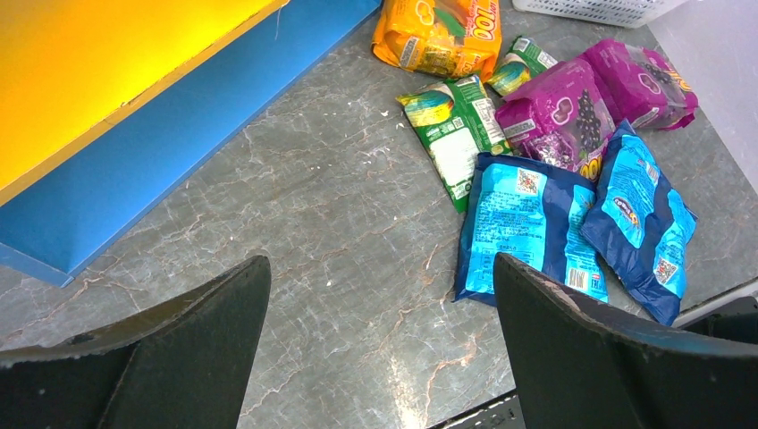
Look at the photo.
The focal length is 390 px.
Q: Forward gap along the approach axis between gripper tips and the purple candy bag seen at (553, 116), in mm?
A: 298 mm
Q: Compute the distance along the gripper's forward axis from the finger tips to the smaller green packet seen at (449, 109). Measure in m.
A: 0.323 m
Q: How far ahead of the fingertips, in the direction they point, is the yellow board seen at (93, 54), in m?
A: 0.174 m
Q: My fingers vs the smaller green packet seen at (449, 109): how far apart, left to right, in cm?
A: Right: 8.3 cm
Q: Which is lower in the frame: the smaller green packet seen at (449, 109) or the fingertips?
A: The fingertips
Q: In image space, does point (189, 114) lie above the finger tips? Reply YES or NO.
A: YES
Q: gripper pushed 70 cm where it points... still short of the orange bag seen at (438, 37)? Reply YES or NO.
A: NO
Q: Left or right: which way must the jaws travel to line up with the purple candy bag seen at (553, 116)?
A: Right
